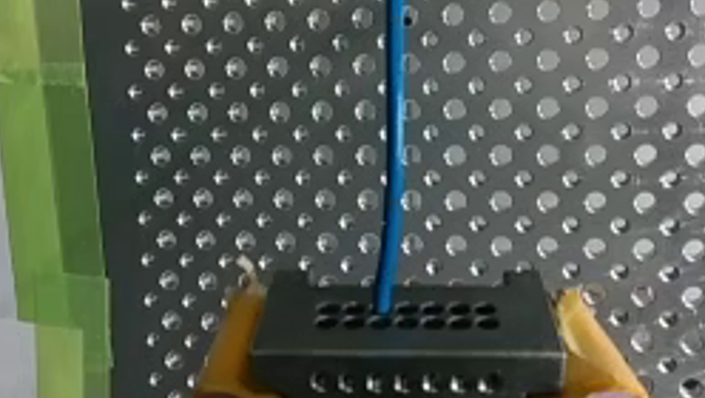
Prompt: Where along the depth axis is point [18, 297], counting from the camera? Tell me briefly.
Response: 44.1 centimeters from the camera.

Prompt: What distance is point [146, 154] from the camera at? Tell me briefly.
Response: Roughly 41.0 centimeters.

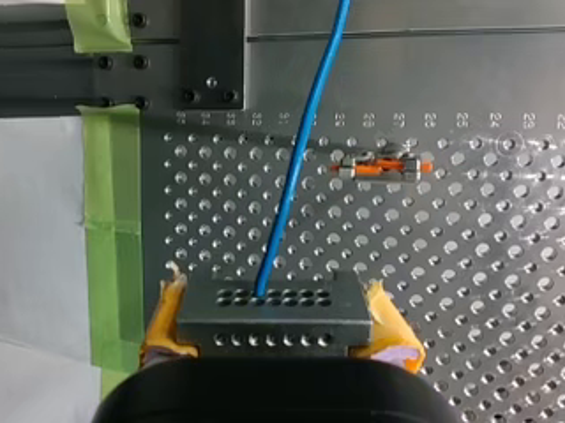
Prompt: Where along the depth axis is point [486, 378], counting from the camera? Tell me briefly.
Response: 37.6 centimeters from the camera.

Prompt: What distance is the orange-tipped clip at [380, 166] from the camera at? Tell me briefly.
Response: Roughly 21.5 centimeters.

